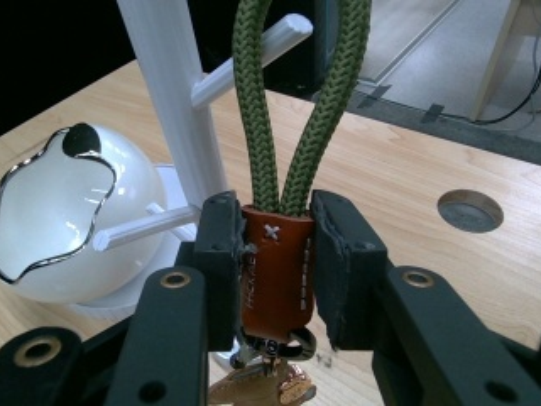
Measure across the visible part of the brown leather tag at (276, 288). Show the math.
True size: about 3.3 cm
Endpoints: (275, 340), (278, 215)
Size in pixels = sqrt((278 - 275)^2 + (340 - 215)^2) = 125 px
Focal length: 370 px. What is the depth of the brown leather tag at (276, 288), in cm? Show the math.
Distance = focal length * true size / size in pixels = 370 * 3.3 / 125 = 9.8 cm
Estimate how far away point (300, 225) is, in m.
0.092
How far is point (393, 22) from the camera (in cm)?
209.7
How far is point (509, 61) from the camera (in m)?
1.466
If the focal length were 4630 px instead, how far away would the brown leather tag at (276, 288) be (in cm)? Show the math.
Distance = focal length * true size / size in pixels = 4630 * 3.3 / 125 = 122.2 cm
